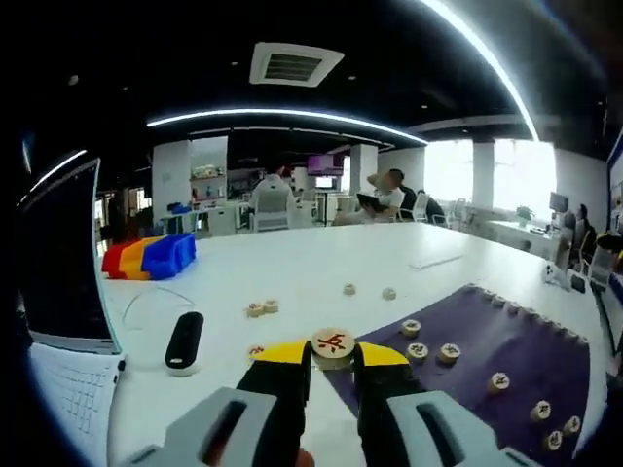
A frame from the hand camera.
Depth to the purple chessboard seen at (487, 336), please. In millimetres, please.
About 222 mm from the camera.
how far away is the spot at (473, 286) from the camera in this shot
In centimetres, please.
Somewhere near 38.2 cm.
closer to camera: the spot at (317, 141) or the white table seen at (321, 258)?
Going with the white table seen at (321, 258).
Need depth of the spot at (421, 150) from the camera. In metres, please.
That's 5.029 m.
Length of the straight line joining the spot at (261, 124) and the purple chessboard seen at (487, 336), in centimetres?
~531.7 cm
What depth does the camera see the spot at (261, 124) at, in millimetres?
Somewhere near 4086 mm.
